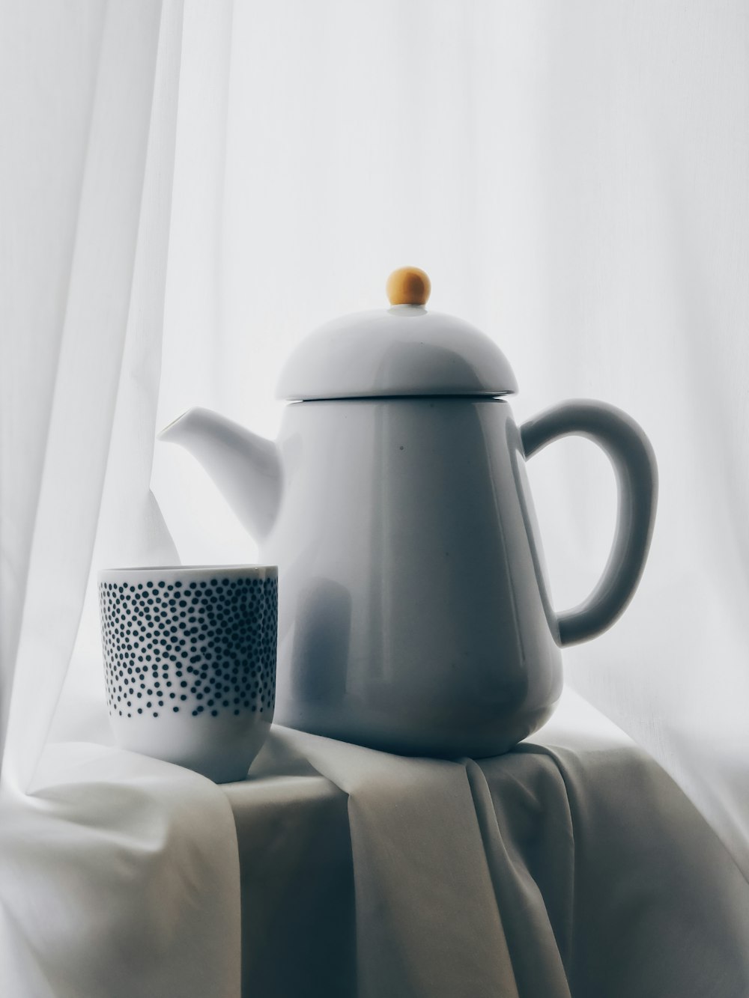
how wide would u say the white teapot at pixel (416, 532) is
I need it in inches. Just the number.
8.1

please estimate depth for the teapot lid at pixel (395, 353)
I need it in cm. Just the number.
63.5

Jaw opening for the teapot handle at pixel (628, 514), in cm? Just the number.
6.6

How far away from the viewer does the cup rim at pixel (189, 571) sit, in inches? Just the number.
22.8

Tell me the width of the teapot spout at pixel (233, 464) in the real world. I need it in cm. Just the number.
3.1

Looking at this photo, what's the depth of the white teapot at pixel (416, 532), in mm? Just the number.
625

